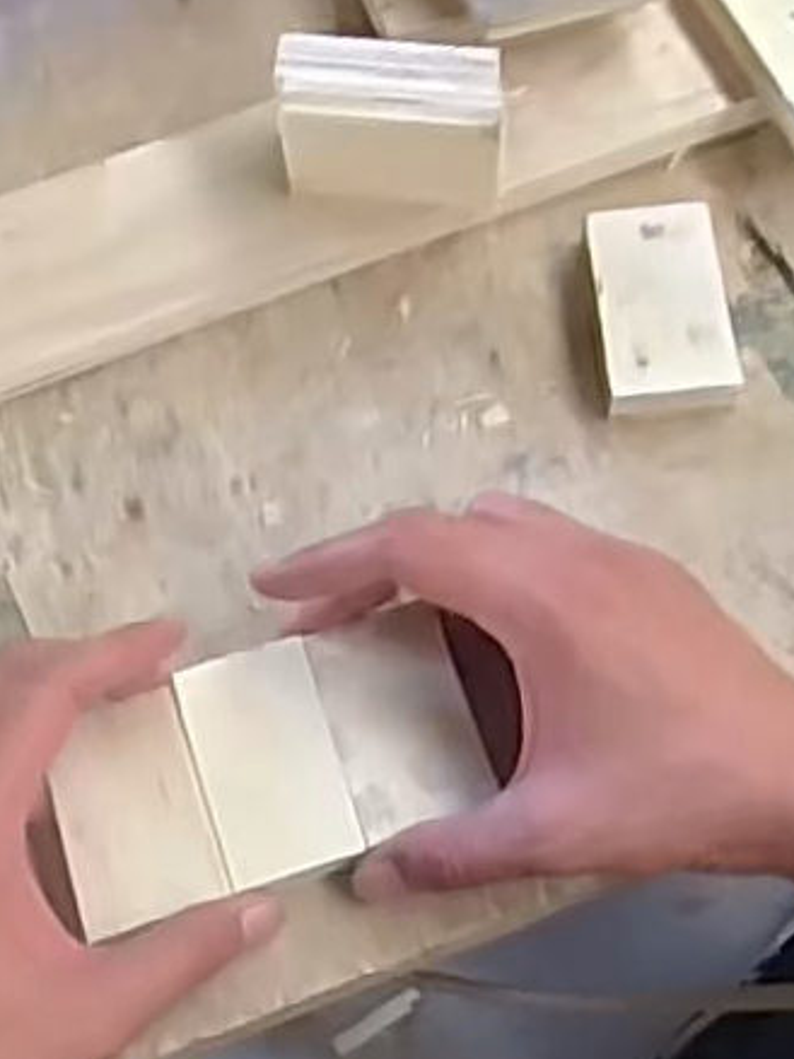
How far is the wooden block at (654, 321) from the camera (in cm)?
53.1
